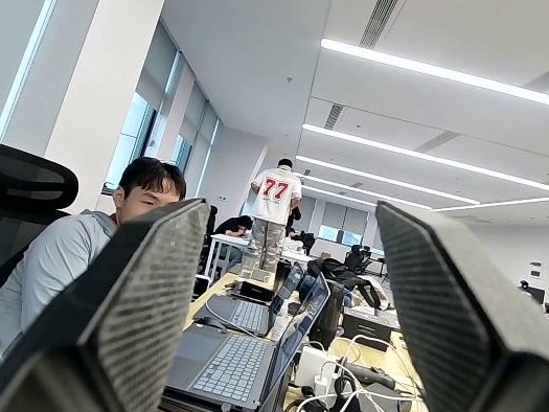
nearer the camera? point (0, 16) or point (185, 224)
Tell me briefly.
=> In the comparison between point (0, 16) and point (185, 224), the closer to the camera is point (185, 224).
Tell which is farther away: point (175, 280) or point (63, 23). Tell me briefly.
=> As for point (175, 280) and point (63, 23), the farther away is point (63, 23).
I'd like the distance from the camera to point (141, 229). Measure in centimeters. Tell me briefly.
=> The estimated depth of point (141, 229) from the camera is 7.2 cm.
